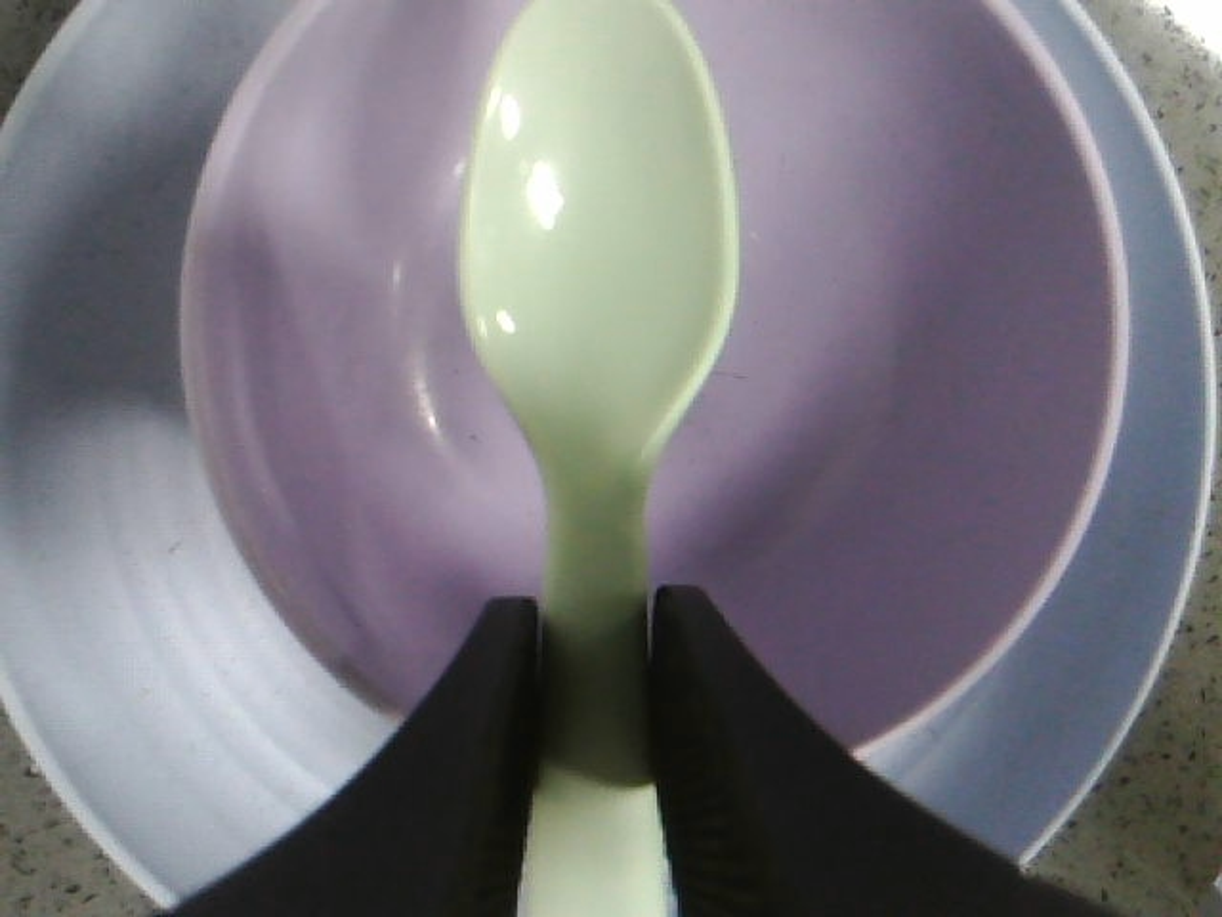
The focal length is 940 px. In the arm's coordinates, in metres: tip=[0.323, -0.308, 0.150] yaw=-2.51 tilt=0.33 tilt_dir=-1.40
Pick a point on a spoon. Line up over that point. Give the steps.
Spoon: at (602, 287)
Spot straight below the gripper: (591, 652)
Offset right in the image ≈ 0.001 m
Offset up in the image ≈ 0.047 m
Image right, in the arm's axes = (cos(yaw), sin(yaw)) = (cos(-2.51), sin(-2.51)) = (-0.807, -0.590)
Image up, in the arm's axes = (-sin(yaw), cos(yaw)) = (0.590, -0.807)
Move = offset right * image right + offset up * image up = 0.001 * (-0.807, -0.590) + 0.047 * (0.590, -0.807) = (0.027, -0.039) m
Target = tip + move = (0.323, -0.308) + (0.027, -0.039) = (0.350, -0.347) m
Distance to move = sqrt(0.027^2 + (-0.039)^2) = 0.047 m
Lined up already (within 0.02 m)? 0.047 >= 0.02, so no
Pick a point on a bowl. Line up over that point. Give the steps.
Bowl: at (917, 383)
Spot straight below the gripper: (591, 652)
Offset right in the image ≈ 0.067 m
Offset up in the image ≈ 0.033 m
Image right, in the arm's axes = (cos(yaw), sin(yaw)) = (cos(-2.51), sin(-2.51)) = (-0.807, -0.590)
Image up, in the arm's axes = (-sin(yaw), cos(yaw)) = (0.590, -0.807)
Move = offset right * image right + offset up * image up = 0.067 * (-0.807, -0.590) + 0.033 * (0.590, -0.807) = (-0.035, -0.066) m
Target = tip + move = (0.323, -0.308) + (-0.035, -0.066) = (0.288, -0.374) m
Distance to move = sqrt((-0.035)^2 + (-0.066)^2) = 0.075 m
Lined up already (within 0.02 m)? 0.075 >= 0.02, so no
